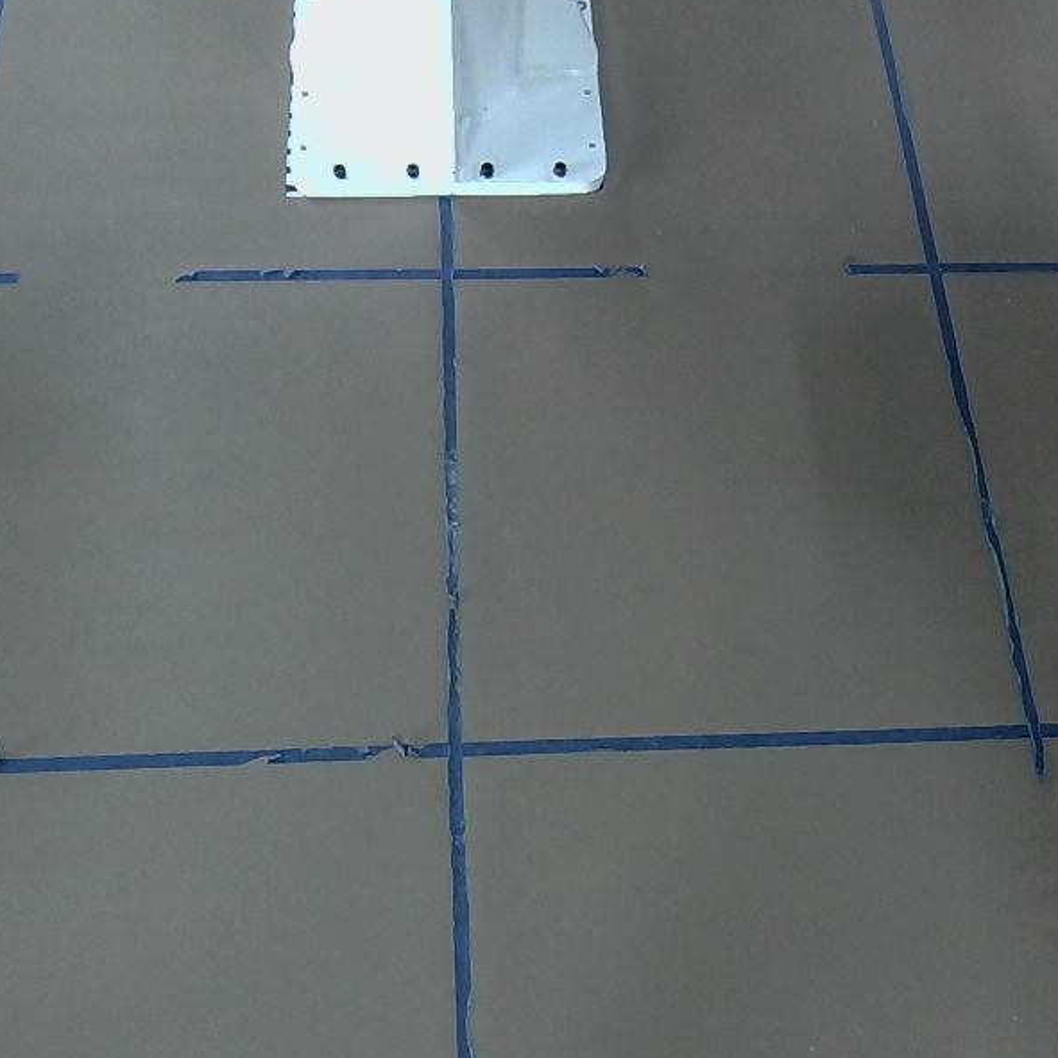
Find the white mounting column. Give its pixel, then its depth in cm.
(416, 72), 100.4 cm
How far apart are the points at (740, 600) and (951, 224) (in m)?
0.404
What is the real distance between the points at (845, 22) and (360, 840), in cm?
85.5
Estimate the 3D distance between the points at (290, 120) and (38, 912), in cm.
65.9
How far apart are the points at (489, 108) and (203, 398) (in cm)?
35.4
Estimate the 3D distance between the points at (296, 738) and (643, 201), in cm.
53.2
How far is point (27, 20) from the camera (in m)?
1.083
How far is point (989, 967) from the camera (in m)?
0.788
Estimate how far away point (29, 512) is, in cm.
88.8
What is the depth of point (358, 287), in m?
0.983
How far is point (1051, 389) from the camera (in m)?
0.976
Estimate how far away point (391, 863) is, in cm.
80.1
